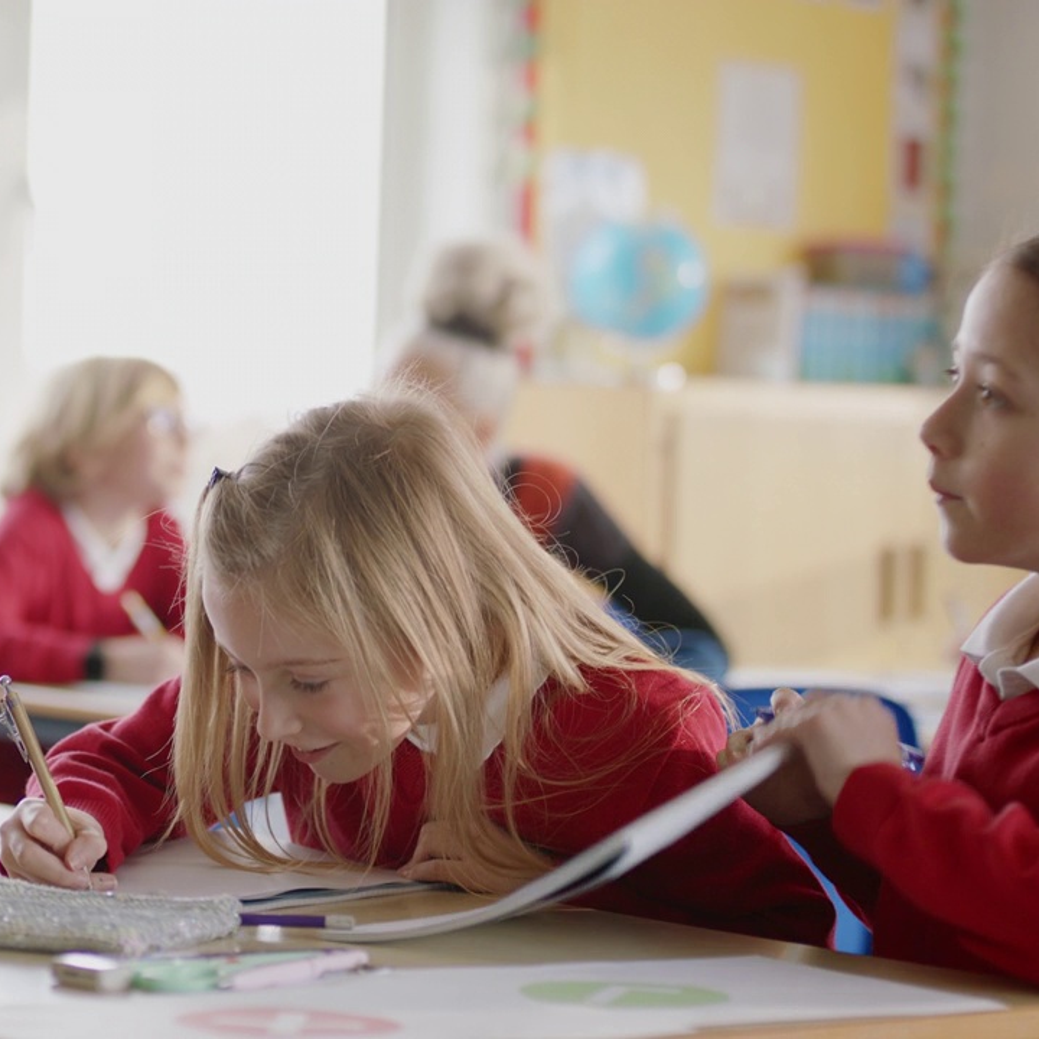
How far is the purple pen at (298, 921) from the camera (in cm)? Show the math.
Opposite edges: (240, 920), (355, 922)
True size parallel to the image plane ≈ 7.3 cm
Apparent size = √((355 - 240)² + (922 - 920)²) = 115 px
Focal length ≈ 1960 px
Depth = focal length × true size / apparent size = 1960 × 7.3 / 115 = 124.4 cm
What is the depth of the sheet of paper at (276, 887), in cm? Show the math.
Opposite edges: (131, 857), (427, 889)
True size parallel to the image plane ≈ 21.6 cm
Apparent size = √((427 - 131)² + (889 - 857)²) = 298 px
Depth = focal length × true size / apparent size = 1960 × 21.6 / 298 = 142.1 cm
